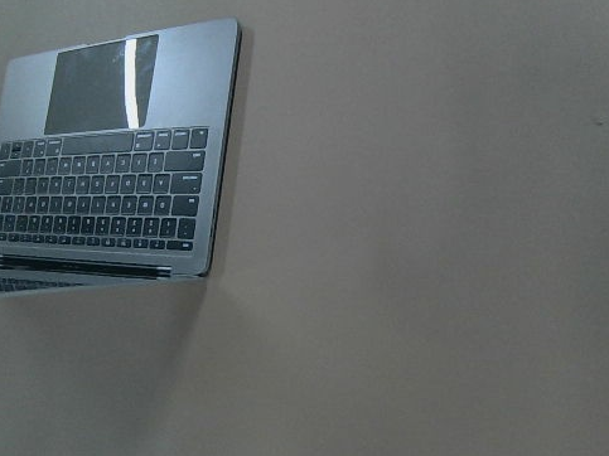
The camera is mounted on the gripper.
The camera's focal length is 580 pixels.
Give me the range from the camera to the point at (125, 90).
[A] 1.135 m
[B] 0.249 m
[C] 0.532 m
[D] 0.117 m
C
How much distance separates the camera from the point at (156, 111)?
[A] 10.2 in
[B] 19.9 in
B
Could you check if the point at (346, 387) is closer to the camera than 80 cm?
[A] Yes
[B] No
A
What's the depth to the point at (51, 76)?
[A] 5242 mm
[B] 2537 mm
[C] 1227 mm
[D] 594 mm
D
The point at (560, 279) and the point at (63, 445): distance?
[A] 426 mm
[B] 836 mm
A
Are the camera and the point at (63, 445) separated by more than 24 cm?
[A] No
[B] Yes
B
